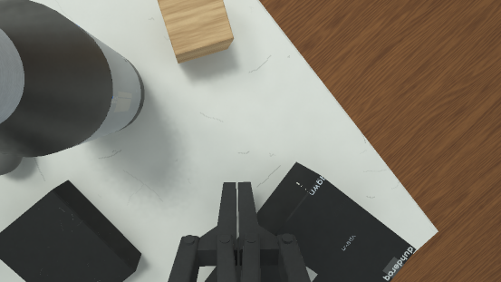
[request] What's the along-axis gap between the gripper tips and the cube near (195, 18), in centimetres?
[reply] 4.7 cm
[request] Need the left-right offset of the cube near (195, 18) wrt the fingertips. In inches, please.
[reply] 0.9 in to the left
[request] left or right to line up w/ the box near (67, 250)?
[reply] left
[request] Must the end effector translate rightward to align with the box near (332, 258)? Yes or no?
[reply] yes
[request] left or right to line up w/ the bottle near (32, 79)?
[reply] left
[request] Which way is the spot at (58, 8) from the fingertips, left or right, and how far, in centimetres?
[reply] 10.7 cm to the left
